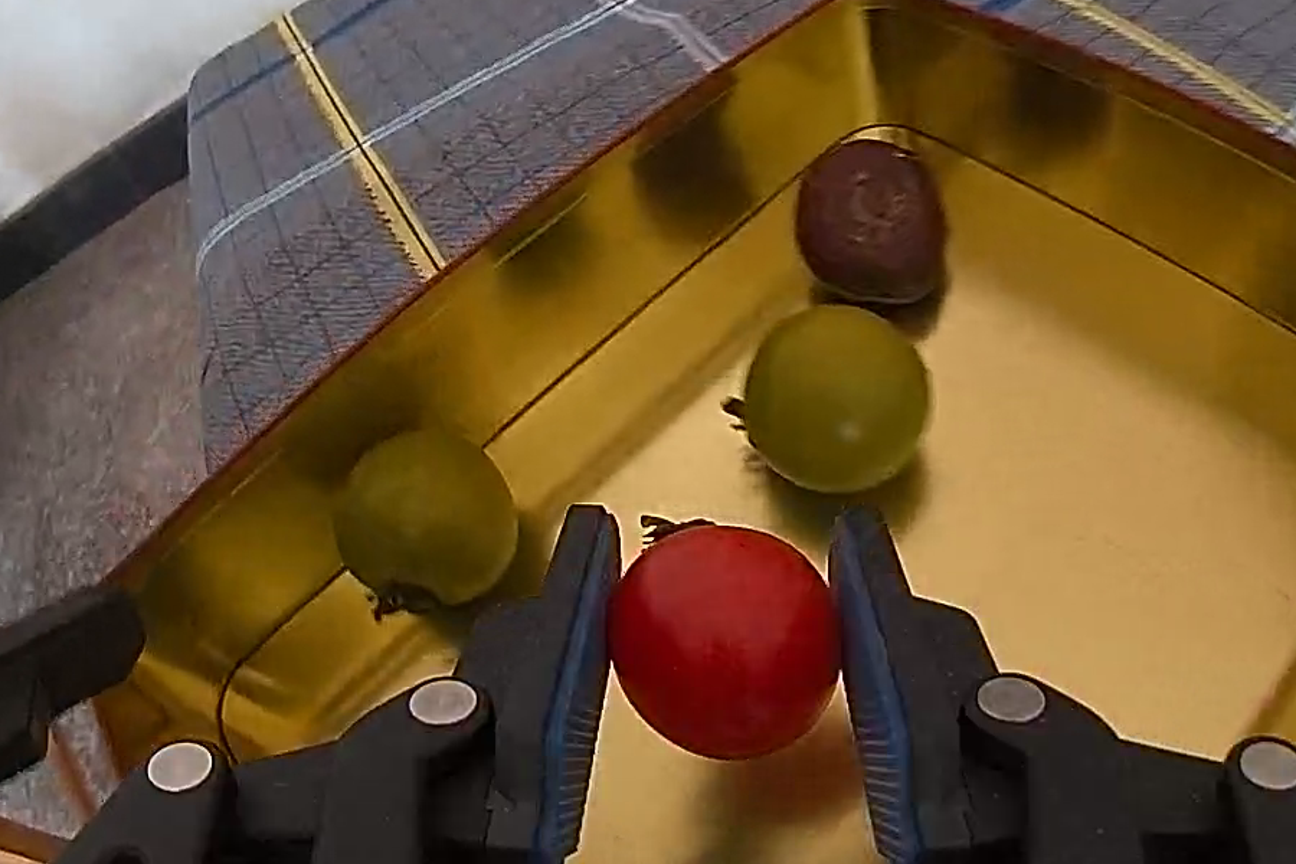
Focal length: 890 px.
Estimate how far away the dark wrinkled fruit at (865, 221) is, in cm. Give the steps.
Actual size ≈ 3.3 cm
Endpoints: (795, 221), (943, 221)
Size in the image = 943 - 795 = 148 px
Distance from the camera = focal length · actual size / size in the image = 890 · 3.3 / 148 = 19.8 cm
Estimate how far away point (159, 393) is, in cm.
114.5
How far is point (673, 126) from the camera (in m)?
0.19
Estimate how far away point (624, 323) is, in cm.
21.0
